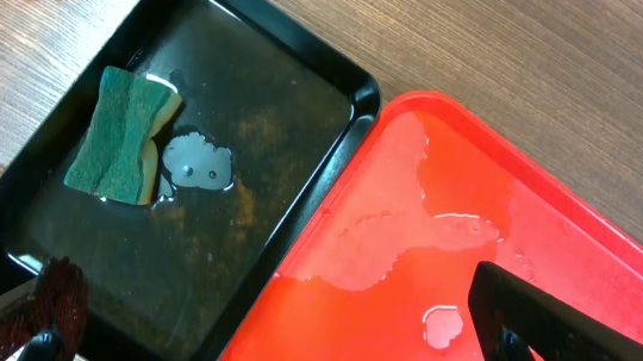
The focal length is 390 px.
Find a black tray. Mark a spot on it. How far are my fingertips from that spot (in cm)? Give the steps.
Where the fingertips would meet: pixel (274, 284), depth: about 9.5 cm
Black tray: pixel (178, 257), depth: about 29.7 cm
Forward = object depth - fingertip depth = 29.7 - 9.5 = 20.2 cm
Right of the fingertips: about -7.6 cm
Down from the fingertips: about 5.1 cm
Straight-line distance = sqrt(forward^2 + right^2 + down^2) = sqrt(20.2^2 + (-7.6)^2 + 5.1^2) = 22.2 cm
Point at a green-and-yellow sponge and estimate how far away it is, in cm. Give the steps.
Position in the image: (112, 170)
Edges: (104, 197), (144, 77)
Size in pixels = sqrt((144 - 104)^2 + (197 - 77)^2) = 126 px
Real size: about 9.0 cm
Distance from the camera = focal length * real size / size in pixels = 390 * 9.0 / 126 = 27.9 cm
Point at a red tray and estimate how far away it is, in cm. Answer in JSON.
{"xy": [442, 201], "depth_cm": 32.6}
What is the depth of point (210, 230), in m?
0.301
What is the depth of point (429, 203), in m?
0.325
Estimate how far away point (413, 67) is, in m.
0.339
